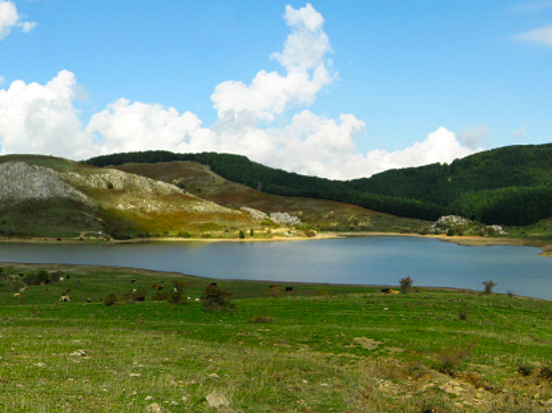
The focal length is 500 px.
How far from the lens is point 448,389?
51.9 ft

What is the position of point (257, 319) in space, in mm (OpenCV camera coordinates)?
(-1076, 6449, 28585)

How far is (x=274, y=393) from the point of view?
14.4 meters

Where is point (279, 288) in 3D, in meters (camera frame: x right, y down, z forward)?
(0.41, 9.41, 57.24)

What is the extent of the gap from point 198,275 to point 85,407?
67665mm

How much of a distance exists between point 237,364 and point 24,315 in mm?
17222

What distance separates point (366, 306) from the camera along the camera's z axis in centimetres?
3512

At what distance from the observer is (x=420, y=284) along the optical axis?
71.8 m

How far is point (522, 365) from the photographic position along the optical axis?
60.1 ft

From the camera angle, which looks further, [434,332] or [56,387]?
[434,332]

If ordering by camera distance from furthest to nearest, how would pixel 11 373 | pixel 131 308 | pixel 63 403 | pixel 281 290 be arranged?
pixel 281 290 > pixel 131 308 > pixel 11 373 > pixel 63 403

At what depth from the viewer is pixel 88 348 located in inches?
760

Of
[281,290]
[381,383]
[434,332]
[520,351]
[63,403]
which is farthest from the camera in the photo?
[281,290]

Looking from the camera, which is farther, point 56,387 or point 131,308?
point 131,308

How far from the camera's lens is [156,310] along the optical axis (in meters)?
31.7

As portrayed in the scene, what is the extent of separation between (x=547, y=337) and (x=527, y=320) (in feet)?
18.7

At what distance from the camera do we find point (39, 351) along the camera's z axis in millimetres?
18056

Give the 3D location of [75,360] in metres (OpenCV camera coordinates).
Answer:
(-6.84, 5.27, 16.83)

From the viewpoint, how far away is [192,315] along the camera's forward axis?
30124 millimetres

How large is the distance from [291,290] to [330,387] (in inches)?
1567

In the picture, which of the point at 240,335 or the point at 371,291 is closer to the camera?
the point at 240,335

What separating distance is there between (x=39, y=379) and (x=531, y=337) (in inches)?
867

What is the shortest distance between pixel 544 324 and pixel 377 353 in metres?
13.6
